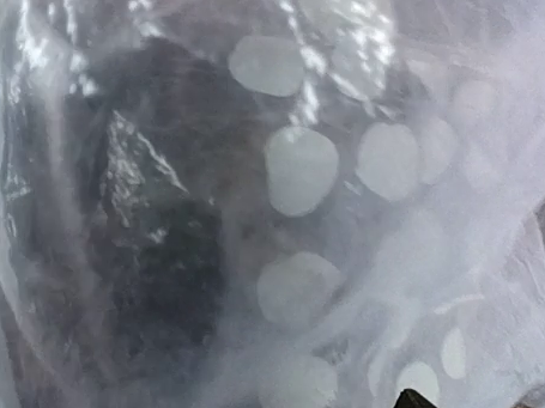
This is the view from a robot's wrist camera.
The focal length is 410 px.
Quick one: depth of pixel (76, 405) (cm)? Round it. ~11 centimetres
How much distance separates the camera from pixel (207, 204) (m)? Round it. ~0.12 metres
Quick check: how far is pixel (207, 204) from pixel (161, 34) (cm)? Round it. ~5 centimetres
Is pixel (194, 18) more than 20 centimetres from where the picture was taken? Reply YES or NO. NO
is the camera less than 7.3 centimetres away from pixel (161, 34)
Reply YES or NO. NO
